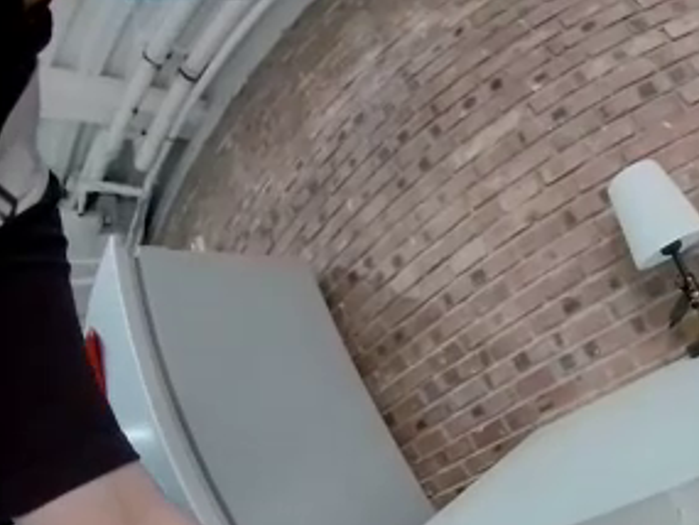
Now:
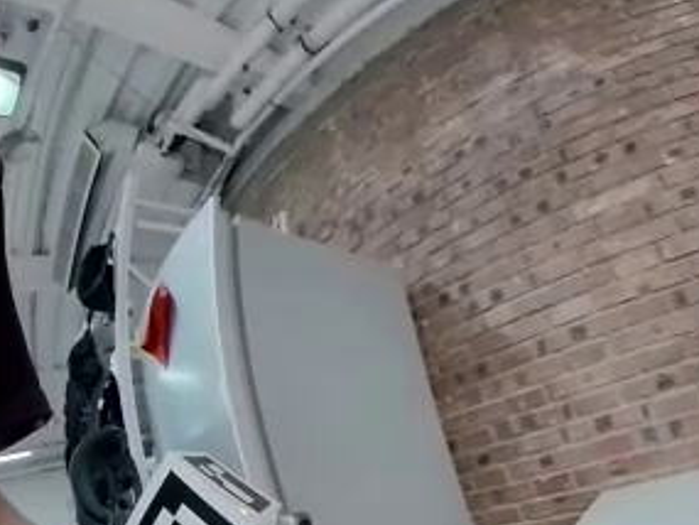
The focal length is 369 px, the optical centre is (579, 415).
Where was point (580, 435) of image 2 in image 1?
[502, 378]
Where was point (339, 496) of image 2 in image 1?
[270, 478]
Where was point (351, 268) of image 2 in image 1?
[263, 271]
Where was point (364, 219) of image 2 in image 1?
[271, 222]
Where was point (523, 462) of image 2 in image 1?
[457, 418]
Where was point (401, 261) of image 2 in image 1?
[309, 252]
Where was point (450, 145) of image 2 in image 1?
[332, 130]
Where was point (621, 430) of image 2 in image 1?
[539, 364]
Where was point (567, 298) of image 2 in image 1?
[462, 245]
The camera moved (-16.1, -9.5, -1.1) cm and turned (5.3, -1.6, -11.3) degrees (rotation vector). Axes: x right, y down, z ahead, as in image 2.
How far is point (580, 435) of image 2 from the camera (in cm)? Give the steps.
Match in image 1: (502, 378)
Lens distortion: small
Without the rotation = (502, 378) rotated by (-5.3, 1.6, 11.3) degrees = (518, 399)
Shift in x = 518 - 580 = -62 px
Pixels from centre = 518 - 579 = -61 px
Depth = (focal length × move right - pixels from centre × move ahead) / shift = (369 × (-16.1) - (-61) × (-1.1)) / (-62) = (-5940.9 - 67.1) / (-62) = -6008 / (-62) = 96.9 cm
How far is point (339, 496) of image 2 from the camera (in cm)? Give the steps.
Match in image 1: (270, 478)
Lens distortion: too large to triangulate
Depth by eye ≈ 63.5 cm
